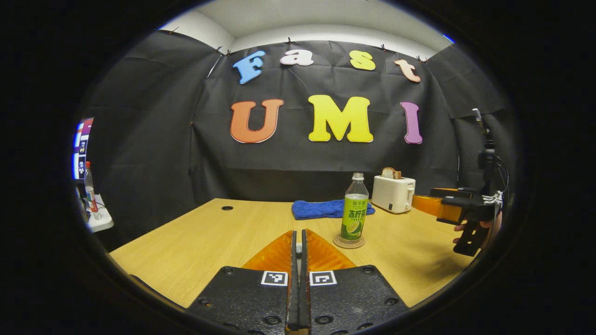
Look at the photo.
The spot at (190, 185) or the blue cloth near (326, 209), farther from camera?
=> the spot at (190, 185)
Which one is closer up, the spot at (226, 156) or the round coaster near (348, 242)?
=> the round coaster near (348, 242)
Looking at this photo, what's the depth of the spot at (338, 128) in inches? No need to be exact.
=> about 27 in
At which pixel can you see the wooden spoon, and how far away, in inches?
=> The camera can't see the wooden spoon from here.
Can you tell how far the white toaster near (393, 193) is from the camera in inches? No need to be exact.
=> about 19 in
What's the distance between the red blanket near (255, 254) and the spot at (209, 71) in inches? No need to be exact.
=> I'd need a view that shows the red blanket, and this one doesn't.
